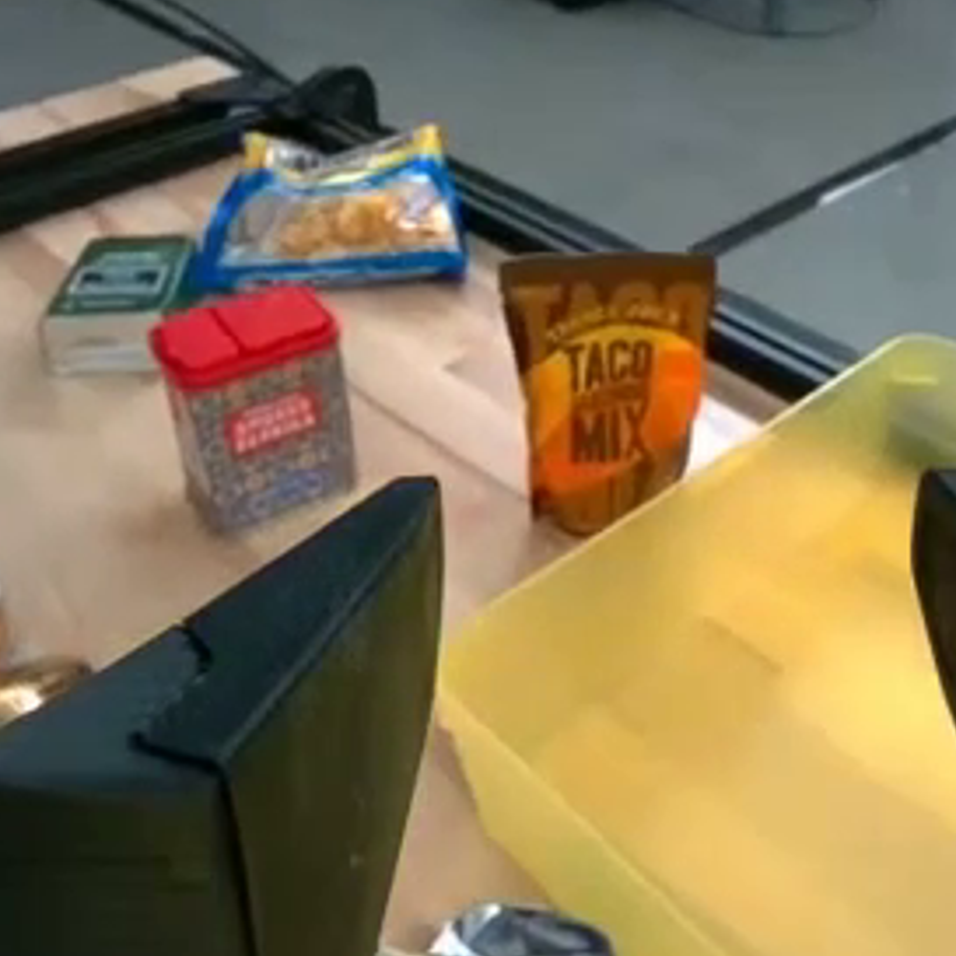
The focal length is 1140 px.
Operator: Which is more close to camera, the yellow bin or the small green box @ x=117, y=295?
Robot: the yellow bin
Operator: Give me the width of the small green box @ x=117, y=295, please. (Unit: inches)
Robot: ~2.4 inches
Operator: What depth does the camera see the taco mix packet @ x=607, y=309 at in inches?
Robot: ~16.2 inches
